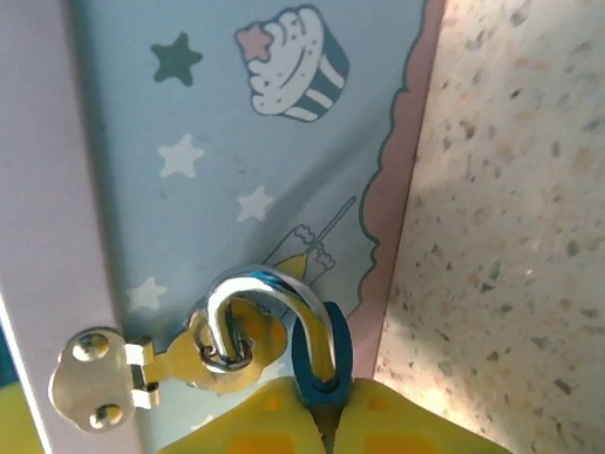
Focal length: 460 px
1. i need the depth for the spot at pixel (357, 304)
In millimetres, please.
About 105 mm from the camera.
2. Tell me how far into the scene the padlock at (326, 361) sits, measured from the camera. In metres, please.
I'd say 0.081 m.
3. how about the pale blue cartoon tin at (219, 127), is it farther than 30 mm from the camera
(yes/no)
Yes
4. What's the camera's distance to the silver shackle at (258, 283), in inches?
Its depth is about 3.1 in.
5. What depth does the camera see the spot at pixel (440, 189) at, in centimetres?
8.8 cm or so.
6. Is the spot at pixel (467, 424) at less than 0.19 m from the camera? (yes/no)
Yes
